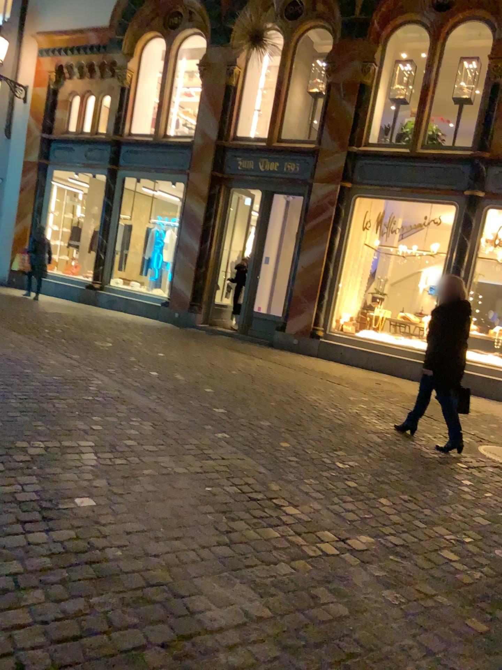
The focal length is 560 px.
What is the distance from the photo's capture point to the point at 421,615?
236 cm

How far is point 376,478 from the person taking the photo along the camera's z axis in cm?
399

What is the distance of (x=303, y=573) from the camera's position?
251 cm

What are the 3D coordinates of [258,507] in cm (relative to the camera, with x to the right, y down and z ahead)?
(5, 102, 315)

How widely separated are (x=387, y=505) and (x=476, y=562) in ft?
2.23

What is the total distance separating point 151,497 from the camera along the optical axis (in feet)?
9.87

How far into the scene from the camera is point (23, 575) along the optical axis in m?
2.08

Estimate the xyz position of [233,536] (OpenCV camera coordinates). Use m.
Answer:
(-0.09, 1.02, 2.73)

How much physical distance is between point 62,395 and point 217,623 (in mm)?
2906

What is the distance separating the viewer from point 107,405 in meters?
4.54

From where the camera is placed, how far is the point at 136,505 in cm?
287

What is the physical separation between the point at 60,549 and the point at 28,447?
3.88 feet

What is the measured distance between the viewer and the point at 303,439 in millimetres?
4641

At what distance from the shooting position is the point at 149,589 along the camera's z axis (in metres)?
2.16

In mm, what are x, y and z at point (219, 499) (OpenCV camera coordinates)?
(-173, 978, 3156)
